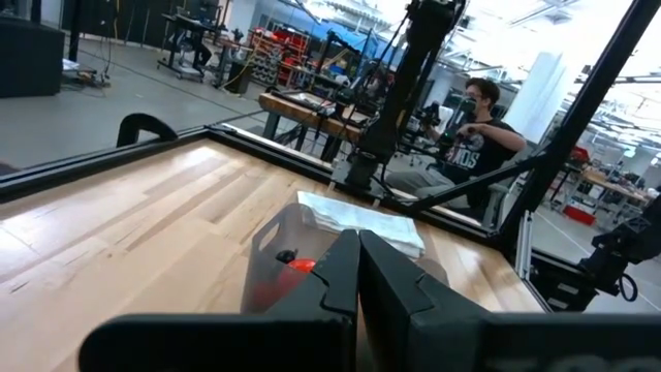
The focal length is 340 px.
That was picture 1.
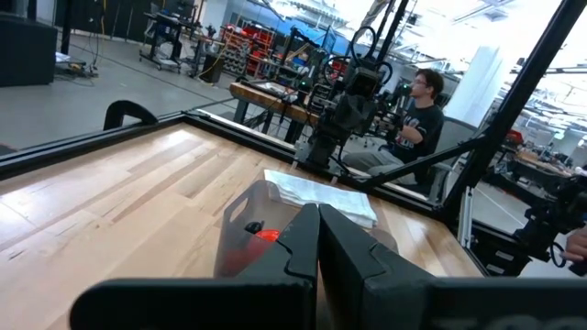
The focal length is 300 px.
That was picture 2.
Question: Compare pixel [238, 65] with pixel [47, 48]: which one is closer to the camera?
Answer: pixel [47, 48]

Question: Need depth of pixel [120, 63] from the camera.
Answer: 16.4 ft

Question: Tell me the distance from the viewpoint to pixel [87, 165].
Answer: 1.4 ft

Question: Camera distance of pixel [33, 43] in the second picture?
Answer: 9.6 ft

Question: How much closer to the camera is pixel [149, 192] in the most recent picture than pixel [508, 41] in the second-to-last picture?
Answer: 14.1 ft

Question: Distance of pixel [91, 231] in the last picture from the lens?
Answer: 1.1 ft

